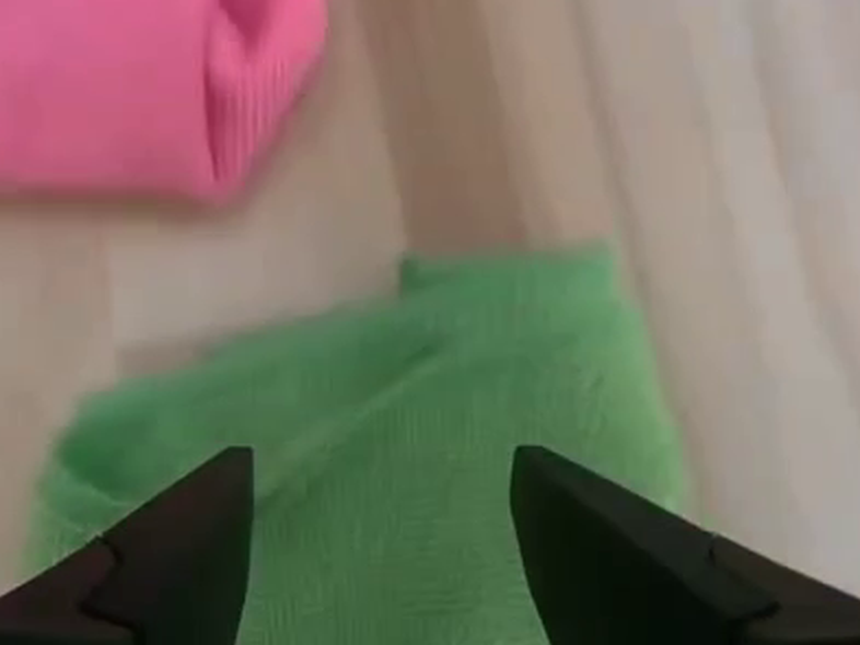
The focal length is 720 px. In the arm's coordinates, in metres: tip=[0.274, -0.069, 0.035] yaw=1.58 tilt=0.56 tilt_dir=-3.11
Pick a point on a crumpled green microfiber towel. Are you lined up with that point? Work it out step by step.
Crumpled green microfiber towel: at (388, 499)
Spot straight below the gripper: (381, 478)
Gap right in the picture: about 0.001 m
Gap up in the picture: about -0.004 m
Picture right, in the arm's axes = (cos(yaw), sin(yaw)) = (cos(1.58), sin(1.58)) = (-0.009, 1.000)
Picture up, in the arm's axes = (-sin(yaw), cos(yaw)) = (-1.000, -0.009)
Move = gap right * picture right + gap up * picture up = 0.001 * (-0.009, 1.000) + (-0.004) * (-1.000, -0.009) = (0.004, 0.001) m
New position = tip + move = (0.274, -0.069) + (0.004, 0.001) = (0.278, -0.068) m
Distance to move = sqrt(0.004^2 + 0.001^2) = 0.004 m
Lined up (within 0.02 m)? 0.004 < 0.02, so yes
